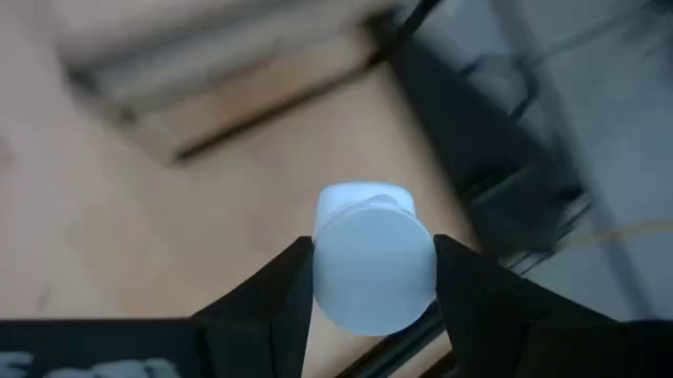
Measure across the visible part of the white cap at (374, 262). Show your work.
Real size ~ 5.1 cm
Edges: (374, 182), (374, 335)
Apparent size = 335 - 182 = 153 px
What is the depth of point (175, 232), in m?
0.280
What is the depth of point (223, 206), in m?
0.292
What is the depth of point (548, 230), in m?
0.389
